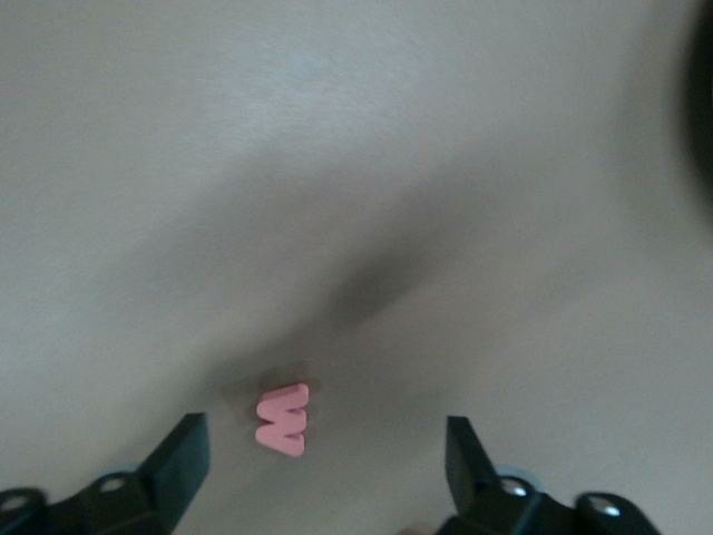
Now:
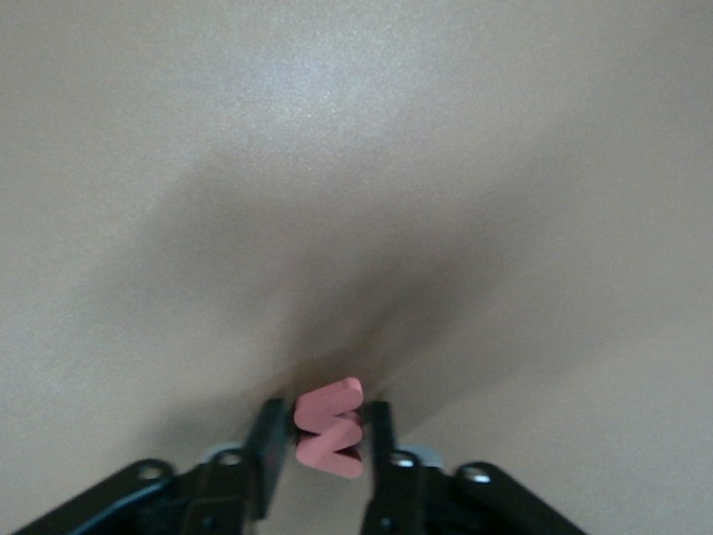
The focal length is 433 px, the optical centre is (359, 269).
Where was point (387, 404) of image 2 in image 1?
on the gripper
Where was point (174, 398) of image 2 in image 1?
[170, 385]
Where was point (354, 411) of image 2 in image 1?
[302, 408]
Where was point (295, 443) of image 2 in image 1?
[256, 427]
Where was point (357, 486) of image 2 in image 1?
[298, 462]
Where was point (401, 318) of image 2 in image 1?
[343, 345]
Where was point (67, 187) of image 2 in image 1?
[108, 227]
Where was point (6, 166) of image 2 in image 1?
[66, 208]
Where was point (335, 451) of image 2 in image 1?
[285, 436]
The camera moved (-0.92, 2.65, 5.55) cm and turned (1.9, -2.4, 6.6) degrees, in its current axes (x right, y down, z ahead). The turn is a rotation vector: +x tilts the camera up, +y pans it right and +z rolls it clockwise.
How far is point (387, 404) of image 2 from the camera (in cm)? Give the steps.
Same point in image 1: it moves with the camera, so can't triangulate
Depth by eye: about 15.2 cm
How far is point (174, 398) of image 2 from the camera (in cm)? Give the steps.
Same point in image 1: (170, 385)
Lens distortion: small
With the camera's turn undone = (170, 385) rotated by (-1.9, 2.4, -6.6) degrees = (205, 418)
Disparity in x = 205 - 174 = 31 px
Pixels from centre = 205 - 359 = -154 px
Depth = (focal length * move right - pixels from centre * move ahead) / disparity = (433 * (-0.92) - (-154) * 5.55) / 31 = (-398.36 - (-854.7)) / 31 = 456.34 / 31 = 14.7 cm
